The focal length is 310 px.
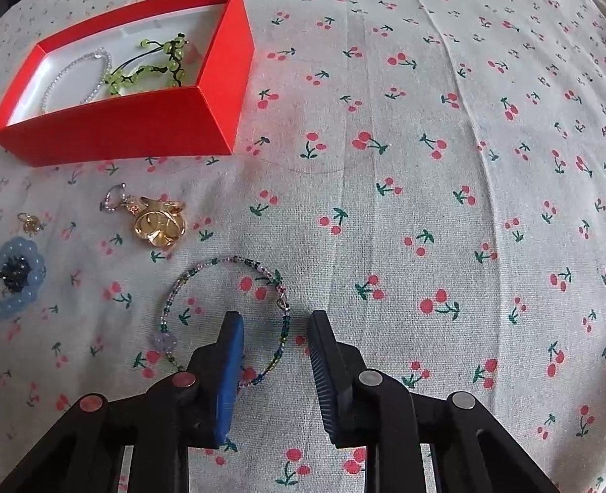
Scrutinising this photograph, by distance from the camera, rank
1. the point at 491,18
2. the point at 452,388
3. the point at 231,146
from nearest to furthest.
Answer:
the point at 452,388, the point at 231,146, the point at 491,18

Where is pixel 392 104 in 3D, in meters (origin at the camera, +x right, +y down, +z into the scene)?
(0.053, -0.080, 0.160)

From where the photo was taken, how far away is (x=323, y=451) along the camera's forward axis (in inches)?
4.19

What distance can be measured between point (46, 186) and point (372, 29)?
0.845 ft

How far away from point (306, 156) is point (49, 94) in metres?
0.191

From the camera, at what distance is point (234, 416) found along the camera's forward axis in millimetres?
114

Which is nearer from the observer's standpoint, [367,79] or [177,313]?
[177,313]

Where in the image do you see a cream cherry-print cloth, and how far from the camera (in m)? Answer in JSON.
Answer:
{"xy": [426, 139], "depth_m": 0.151}

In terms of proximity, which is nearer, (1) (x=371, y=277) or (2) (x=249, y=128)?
(1) (x=371, y=277)

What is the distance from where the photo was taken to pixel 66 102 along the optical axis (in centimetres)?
14.3

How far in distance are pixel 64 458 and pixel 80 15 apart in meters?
0.436

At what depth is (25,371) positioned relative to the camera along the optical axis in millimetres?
121

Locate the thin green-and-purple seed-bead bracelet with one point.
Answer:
[165,342]

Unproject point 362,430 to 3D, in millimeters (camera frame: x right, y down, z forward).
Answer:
(15, 44, 64)

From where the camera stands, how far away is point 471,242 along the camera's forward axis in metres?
0.133

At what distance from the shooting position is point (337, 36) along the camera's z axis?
0.177 metres

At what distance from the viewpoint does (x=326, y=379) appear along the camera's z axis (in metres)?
0.082

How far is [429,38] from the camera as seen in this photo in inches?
6.78

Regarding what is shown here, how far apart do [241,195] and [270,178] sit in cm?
1.6
